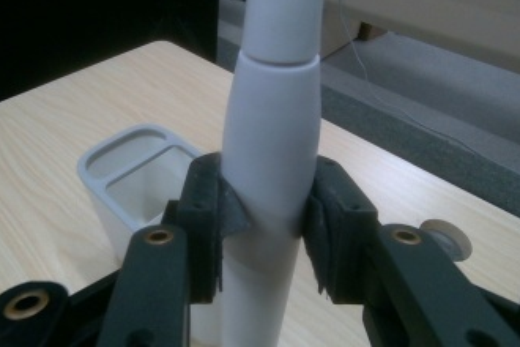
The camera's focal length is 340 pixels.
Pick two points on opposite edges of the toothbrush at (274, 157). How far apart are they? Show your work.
Actual size ≈ 2.4 cm
Endpoints: (221, 151), (315, 162)
Size in pixels = √((315 − 221)² + (162 − 151)²) = 95 px
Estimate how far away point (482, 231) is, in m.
0.358
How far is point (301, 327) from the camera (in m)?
0.281
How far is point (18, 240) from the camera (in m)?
0.330
